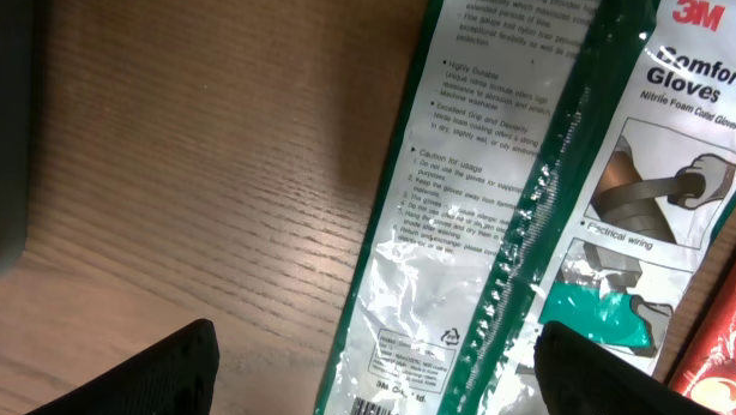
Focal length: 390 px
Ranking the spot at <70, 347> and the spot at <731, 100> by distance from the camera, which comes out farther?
The spot at <70, 347>.
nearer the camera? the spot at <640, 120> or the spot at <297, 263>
The spot at <640, 120>.
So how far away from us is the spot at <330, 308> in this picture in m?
0.182 m.
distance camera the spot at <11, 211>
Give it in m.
0.175 m.
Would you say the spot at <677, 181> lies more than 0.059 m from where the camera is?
Yes.
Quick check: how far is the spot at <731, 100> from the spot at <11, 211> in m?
0.294 m.
